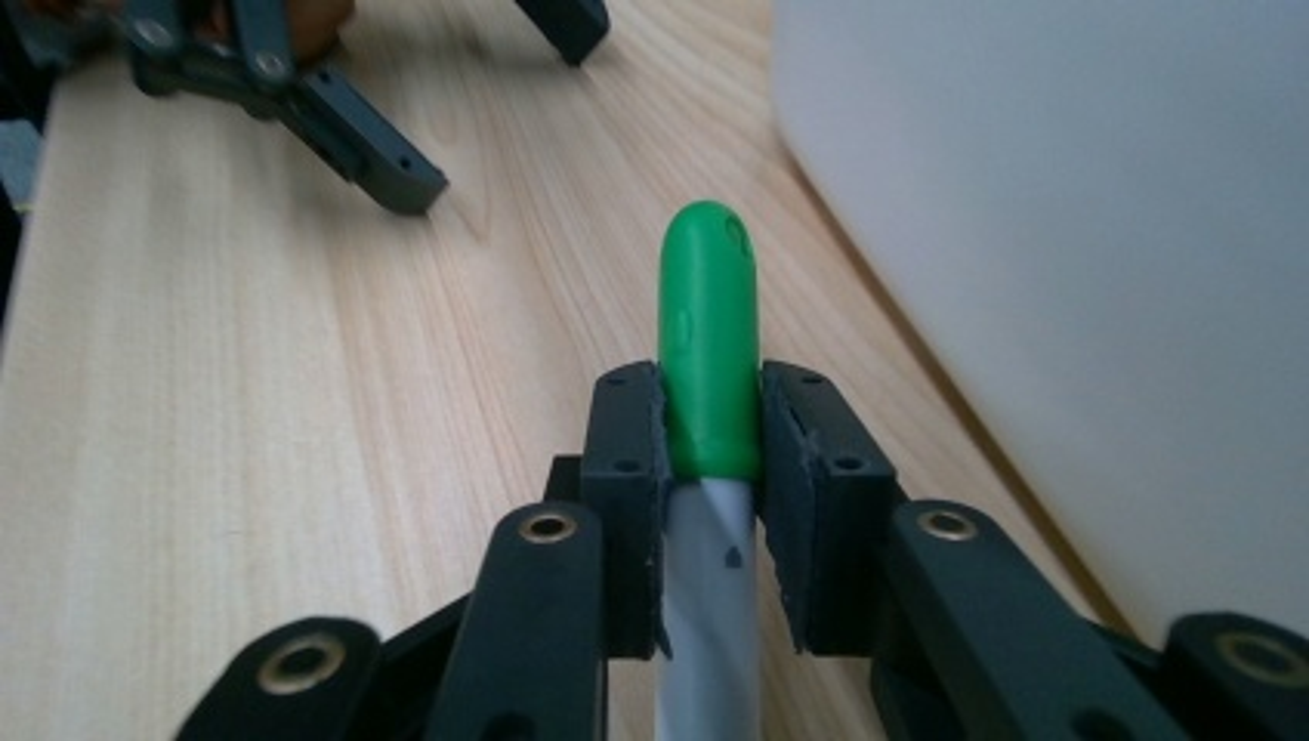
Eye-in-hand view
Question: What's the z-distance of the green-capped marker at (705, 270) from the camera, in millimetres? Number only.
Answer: 117

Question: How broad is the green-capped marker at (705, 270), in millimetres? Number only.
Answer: 16

